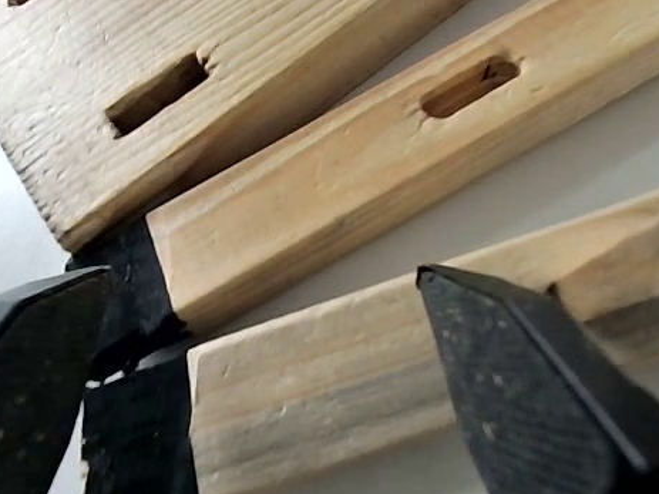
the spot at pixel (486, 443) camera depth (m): 0.08
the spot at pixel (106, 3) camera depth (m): 0.15
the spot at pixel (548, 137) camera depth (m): 0.14
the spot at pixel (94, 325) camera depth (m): 0.08
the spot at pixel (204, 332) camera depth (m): 0.12
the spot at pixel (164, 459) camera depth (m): 0.10
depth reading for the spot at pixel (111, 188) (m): 0.12
